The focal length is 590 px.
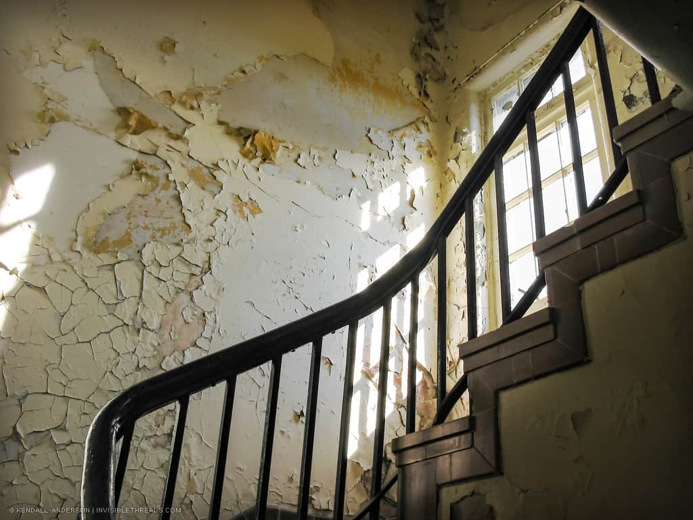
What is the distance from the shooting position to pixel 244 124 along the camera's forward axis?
11.4ft

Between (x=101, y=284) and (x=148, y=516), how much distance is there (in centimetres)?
106

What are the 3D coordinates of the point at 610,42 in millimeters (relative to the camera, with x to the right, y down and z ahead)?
(1470, -1209, 3309)

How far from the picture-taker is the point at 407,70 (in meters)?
4.43

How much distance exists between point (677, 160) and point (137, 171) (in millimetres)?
2542

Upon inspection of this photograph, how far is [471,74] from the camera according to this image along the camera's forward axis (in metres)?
4.37

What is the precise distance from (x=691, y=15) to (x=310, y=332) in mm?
1025

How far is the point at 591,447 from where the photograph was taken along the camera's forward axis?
3.72ft

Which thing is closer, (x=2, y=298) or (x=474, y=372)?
(x=474, y=372)

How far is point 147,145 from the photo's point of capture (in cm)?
311

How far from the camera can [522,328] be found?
52.4 inches

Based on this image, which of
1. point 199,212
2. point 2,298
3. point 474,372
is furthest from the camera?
point 199,212

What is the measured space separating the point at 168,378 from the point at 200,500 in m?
1.65

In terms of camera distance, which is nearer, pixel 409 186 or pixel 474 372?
pixel 474 372

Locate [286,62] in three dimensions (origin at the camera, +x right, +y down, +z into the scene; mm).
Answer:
(-381, -1256, 3777)

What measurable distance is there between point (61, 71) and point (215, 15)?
1026 mm

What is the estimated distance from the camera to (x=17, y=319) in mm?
2570

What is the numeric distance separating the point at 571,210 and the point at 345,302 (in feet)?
7.39

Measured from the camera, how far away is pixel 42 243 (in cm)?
272

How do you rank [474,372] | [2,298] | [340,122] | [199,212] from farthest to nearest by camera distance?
[340,122]
[199,212]
[2,298]
[474,372]

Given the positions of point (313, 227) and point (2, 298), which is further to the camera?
point (313, 227)

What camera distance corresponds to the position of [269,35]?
377 centimetres

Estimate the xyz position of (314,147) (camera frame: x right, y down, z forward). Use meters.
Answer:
(-0.20, -0.70, 3.68)
